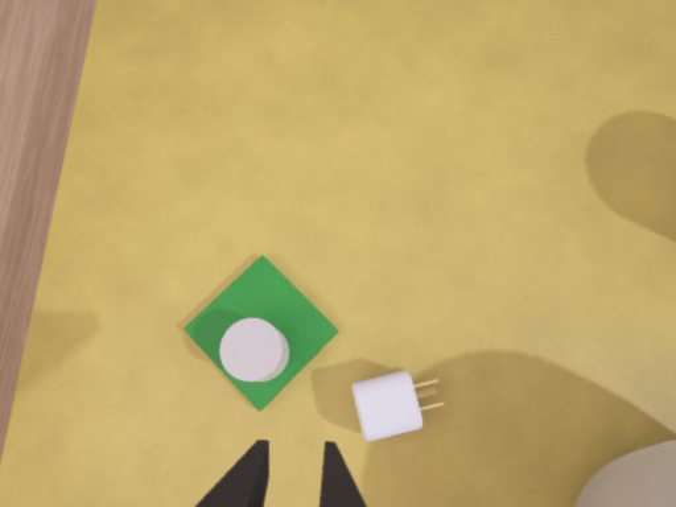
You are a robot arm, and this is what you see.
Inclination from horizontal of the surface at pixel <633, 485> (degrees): 81°
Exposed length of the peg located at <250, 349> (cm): 3.5 centimeters
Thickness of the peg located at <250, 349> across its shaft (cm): 3.4 centimeters
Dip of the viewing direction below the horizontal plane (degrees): 75°
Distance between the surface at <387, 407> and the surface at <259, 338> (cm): 7.9 centimeters
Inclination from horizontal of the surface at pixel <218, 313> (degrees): 0°
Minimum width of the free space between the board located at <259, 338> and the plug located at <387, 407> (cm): 2.9 centimeters
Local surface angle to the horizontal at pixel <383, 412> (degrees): 0°
